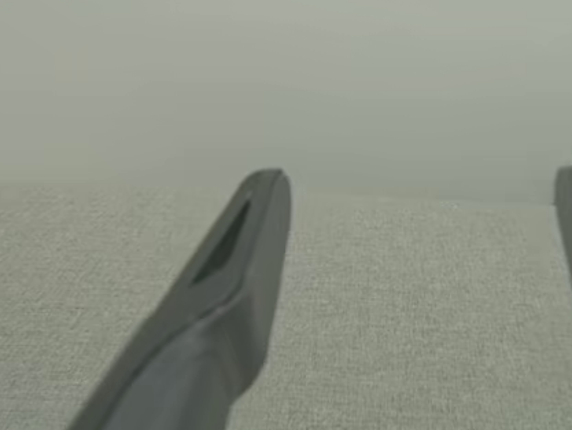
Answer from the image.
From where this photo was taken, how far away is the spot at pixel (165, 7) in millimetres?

approximately 719 mm

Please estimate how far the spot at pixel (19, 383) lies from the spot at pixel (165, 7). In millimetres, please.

approximately 498 mm

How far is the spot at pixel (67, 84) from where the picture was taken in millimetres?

approximately 786 mm

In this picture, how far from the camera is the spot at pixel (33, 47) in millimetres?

approximately 767 mm

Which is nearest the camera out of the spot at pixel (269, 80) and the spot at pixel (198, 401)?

the spot at pixel (198, 401)

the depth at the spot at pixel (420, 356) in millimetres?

approximately 304 mm

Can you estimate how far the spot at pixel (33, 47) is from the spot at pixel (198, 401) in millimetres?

approximately 763 mm

